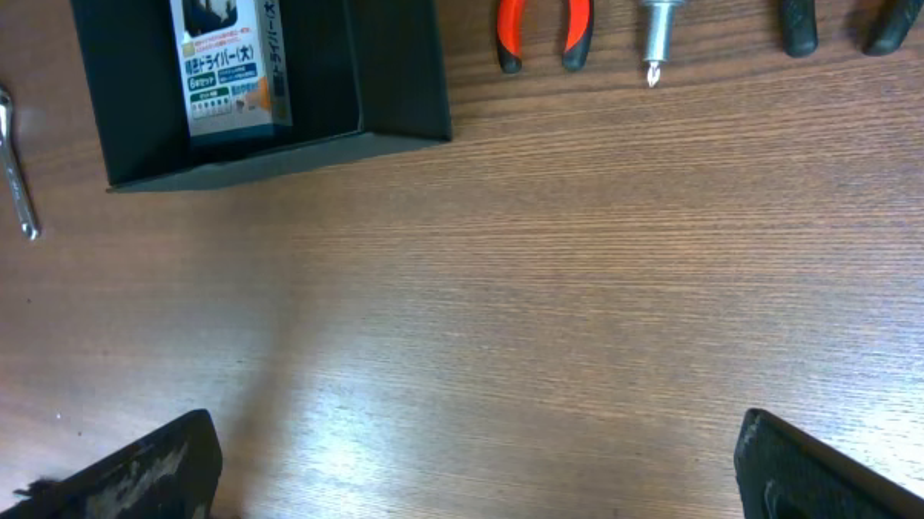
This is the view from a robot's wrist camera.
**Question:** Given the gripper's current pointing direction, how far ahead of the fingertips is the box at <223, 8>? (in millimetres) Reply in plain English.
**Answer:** Along the tool axis, the box at <223, 8> sits beyond the tool tip by 282 mm.

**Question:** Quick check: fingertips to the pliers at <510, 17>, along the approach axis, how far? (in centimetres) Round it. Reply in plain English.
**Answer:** The approach depth from the fingertips to the pliers at <510, 17> is about 22 cm.

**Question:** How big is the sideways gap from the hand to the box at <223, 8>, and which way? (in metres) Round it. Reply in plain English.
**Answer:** Laterally, the box at <223, 8> lies away from the gripper tips by 0.17 m to the left.

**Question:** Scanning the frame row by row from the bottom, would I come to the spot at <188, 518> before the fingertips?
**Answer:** Yes.

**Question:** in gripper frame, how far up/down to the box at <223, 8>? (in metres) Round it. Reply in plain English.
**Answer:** The up/down offset of the box at <223, 8> from the tool axis, in the end effector's frame, is 0.08 m up.

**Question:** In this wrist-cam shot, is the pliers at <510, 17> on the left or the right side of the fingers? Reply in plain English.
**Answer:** For alignment with the pliers at <510, 17>, the direction of travel is right.

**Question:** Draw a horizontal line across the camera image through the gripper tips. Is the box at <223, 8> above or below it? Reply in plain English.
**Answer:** The box at <223, 8> appears above the gripper tips in the camera image.

